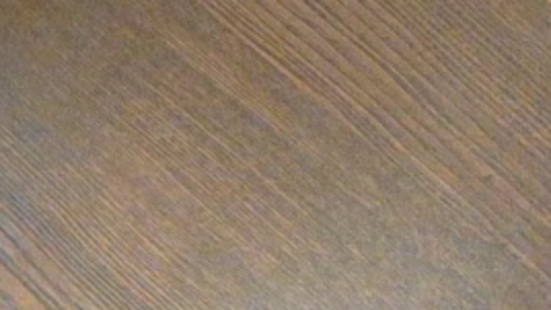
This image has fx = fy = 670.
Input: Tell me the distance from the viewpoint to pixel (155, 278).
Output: 32.7 cm
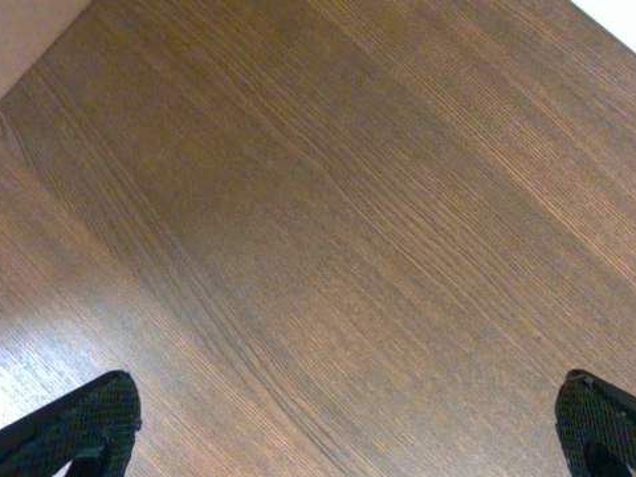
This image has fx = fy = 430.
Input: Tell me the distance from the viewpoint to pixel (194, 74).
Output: 38.9 cm
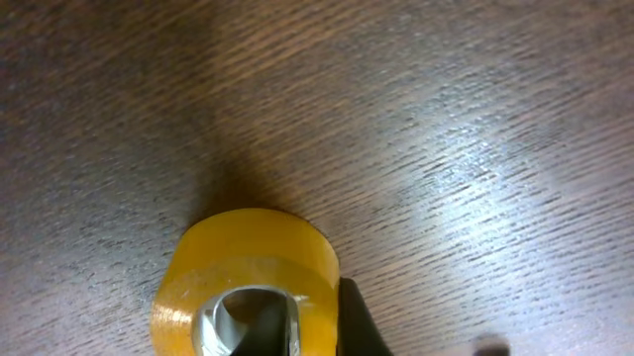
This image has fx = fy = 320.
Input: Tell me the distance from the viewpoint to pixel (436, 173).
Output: 8.2 cm
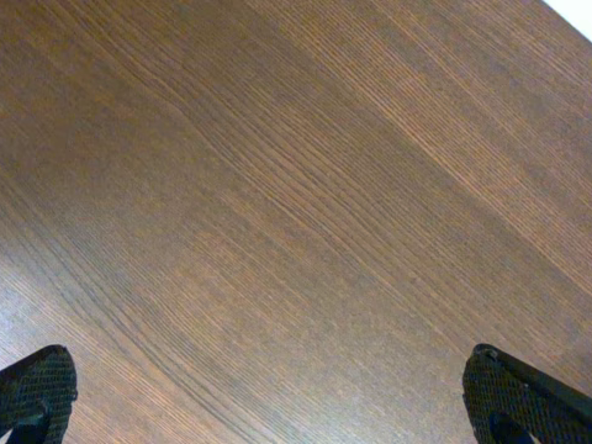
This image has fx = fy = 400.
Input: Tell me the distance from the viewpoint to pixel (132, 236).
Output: 31.1 cm
